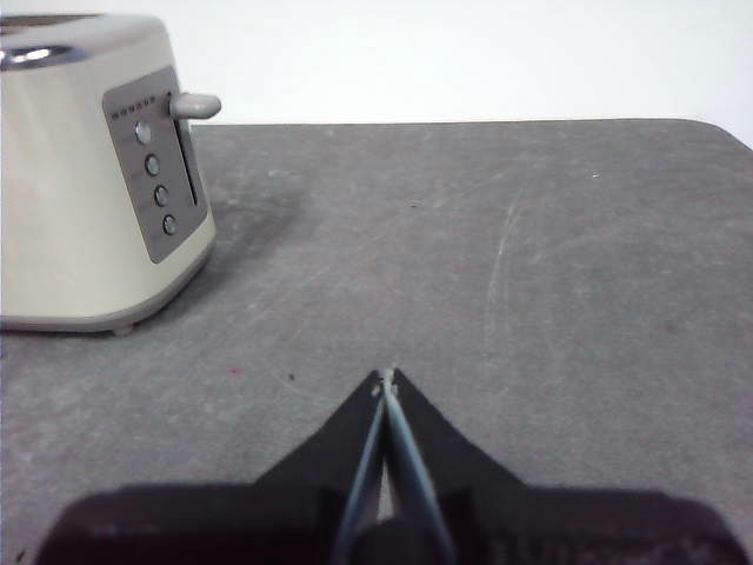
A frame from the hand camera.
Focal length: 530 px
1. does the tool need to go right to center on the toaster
No.
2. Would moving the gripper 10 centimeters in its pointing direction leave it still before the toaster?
Yes.
